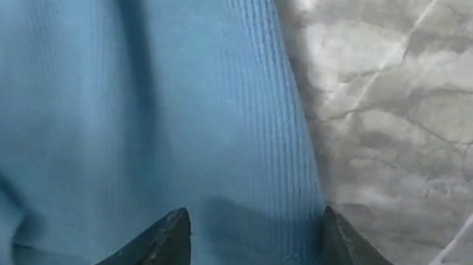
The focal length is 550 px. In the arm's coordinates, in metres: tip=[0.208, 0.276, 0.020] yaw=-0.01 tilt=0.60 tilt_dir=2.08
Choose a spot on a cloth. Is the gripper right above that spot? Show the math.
Cloth: at (52, 68)
Going straight down, the gripper lands at: (257, 221)
Offset right in the image ≈ -0.063 m
Offset up in the image ≈ 0.038 m
Image right, in the arm's axes = (cos(yaw), sin(yaw)) = (cos(-0.01), sin(-0.01)) = (1.000, -0.010)
Image up, in the arm's axes = (-sin(yaw), cos(yaw)) = (0.010, 1.000)
Move = offset right × image right + offset up × image up = -0.063 × (1.000, -0.010) + 0.038 × (0.010, 1.000) = (-0.063, 0.039) m
Goal = tip + move = (0.208, 0.276) + (-0.063, 0.039) = (0.145, 0.315) m
Distance to move = √((-0.063)² + 0.039²) = 0.074 m
Lined up (within 0.02 m)? 0.074 ≥ 0.02, so no
